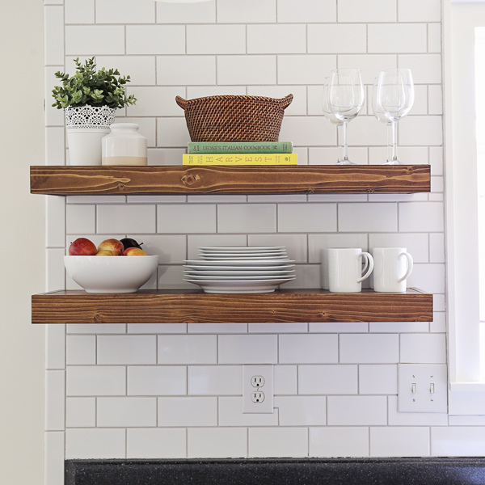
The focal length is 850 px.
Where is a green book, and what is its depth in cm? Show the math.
Location: (240, 147)
Edges: (188, 147), (292, 147)
Apparent size = 292 - 188 = 104 px
Real size: about 24.6 cm
Distance = focal length * real size / apparent size = 850 * 24.6 / 104 = 201.1 cm
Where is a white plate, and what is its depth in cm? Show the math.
Location: (238, 277)
Edges: (184, 277), (296, 276)
Apparent size = sqrt((296 - 184)^2 + (277 - 276)^2) = 112 px
Real size: about 26.5 cm
Distance = focal length * real size / apparent size = 850 * 26.5 / 112 = 201.1 cm
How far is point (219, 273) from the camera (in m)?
2.016
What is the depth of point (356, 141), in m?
2.205
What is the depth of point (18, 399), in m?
2.272
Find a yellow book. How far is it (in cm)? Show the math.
Location: (239, 159)
Edges: (182, 159), (297, 158)
Apparent size = sqrt((297 - 182)^2 + (159 - 158)^2) = 115 px
Real size: about 27.1 cm
Distance = focal length * real size / apparent size = 850 * 27.1 / 115 = 200.3 cm
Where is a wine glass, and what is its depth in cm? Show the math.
Location: (394, 101)
Edges: (393, 164), (396, 69)
Apparent size = sqrt((396 - 393)^2 + (164 - 69)^2) = 95 px
Real size: about 22.6 cm
Distance = focal length * real size / apparent size = 850 * 22.6 / 95 = 202.2 cm
